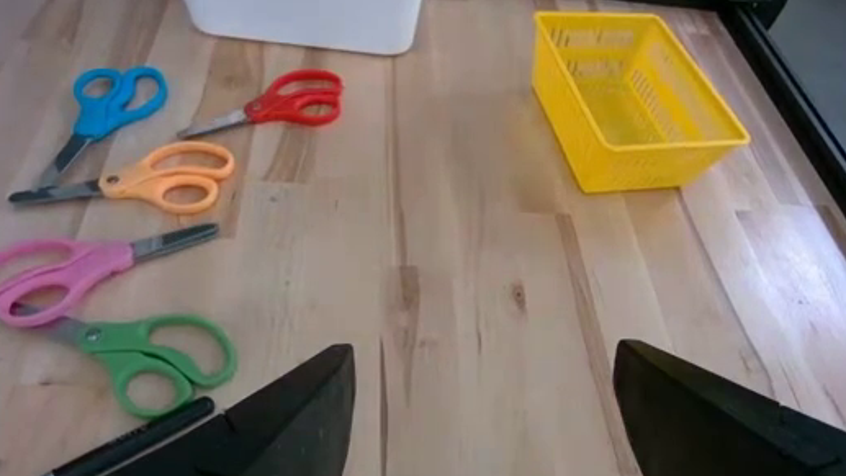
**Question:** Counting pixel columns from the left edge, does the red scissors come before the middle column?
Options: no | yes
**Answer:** yes

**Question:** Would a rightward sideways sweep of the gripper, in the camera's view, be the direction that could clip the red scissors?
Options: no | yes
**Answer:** no

